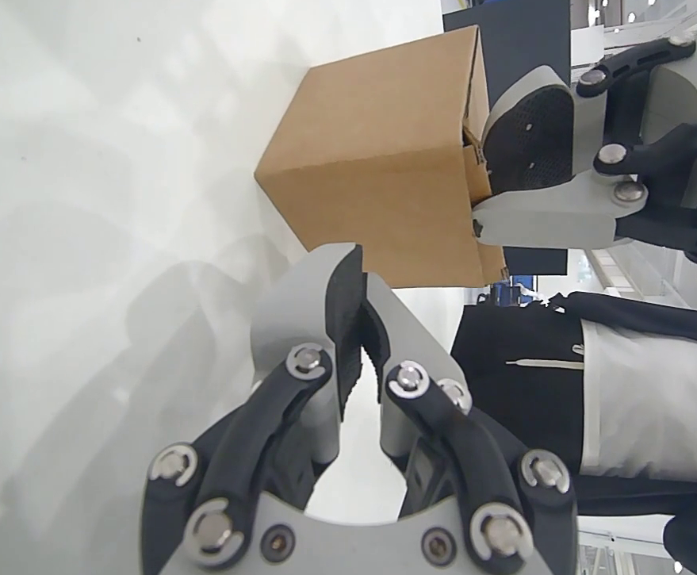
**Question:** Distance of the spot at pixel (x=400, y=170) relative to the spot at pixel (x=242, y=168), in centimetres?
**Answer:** approx. 6.5 cm

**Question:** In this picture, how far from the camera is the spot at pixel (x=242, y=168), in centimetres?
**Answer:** approx. 15.6 cm

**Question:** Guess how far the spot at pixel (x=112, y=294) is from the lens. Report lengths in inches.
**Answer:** approx. 4.2 in

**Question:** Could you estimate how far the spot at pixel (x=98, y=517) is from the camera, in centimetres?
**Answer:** approx. 10.1 cm

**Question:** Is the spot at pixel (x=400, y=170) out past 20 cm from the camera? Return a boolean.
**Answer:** false

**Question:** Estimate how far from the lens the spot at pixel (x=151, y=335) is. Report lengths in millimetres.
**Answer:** approx. 118 mm

